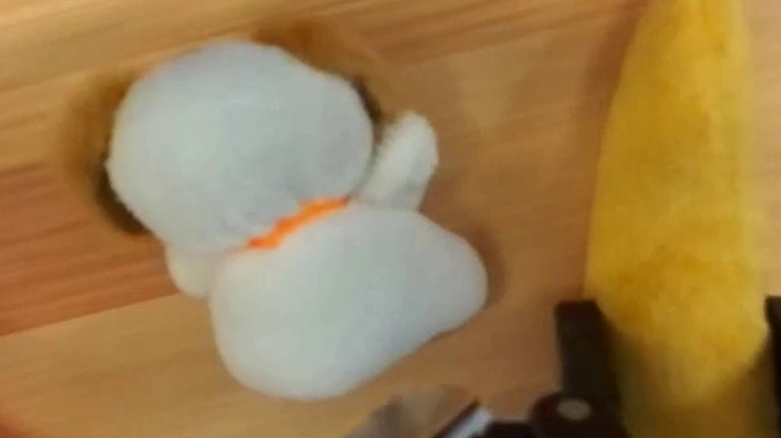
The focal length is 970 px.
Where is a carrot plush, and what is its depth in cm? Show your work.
Pixel: (681, 151)
Edge pixels: (593, 300), (766, 267)
Span in pixels = sqrt((766 - 593)^2 + (300 - 267)^2) = 176 px
Actual span ≈ 3.0 cm
Distance from the camera = focal length * actual span / span in pixels = 970 * 3.0 / 176 = 16.5 cm
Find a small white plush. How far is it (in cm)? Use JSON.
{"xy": [333, 290], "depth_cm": 15.3}
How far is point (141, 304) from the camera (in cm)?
19.4
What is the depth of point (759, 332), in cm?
15.8
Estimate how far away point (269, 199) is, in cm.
14.9
